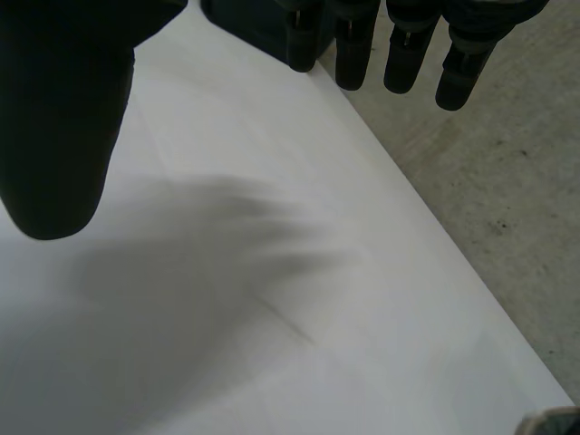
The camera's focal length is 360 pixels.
how far away is the table @ (273,273) from the camera in this shot
Use cm. Just the number.
20.9
What distance is pixel (59,336) from the camera at in cm? Just the number.
11.5
For this image, is pixel (561,49) less than 87 centimetres away from the camera?
yes
Based on this photo, what's the distance between pixel (456,412) and the table @ (273,273) in cm? Just the number.
17.2
How far is pixel (499,388) from me, looking through this camera in cm? Just the number.
33.4
How far away from the viewer does pixel (218,403) sit in cm? Just the number.
13.6
Pixel (420,230) and pixel (429,97): which one is nearer to the camera?
pixel (420,230)
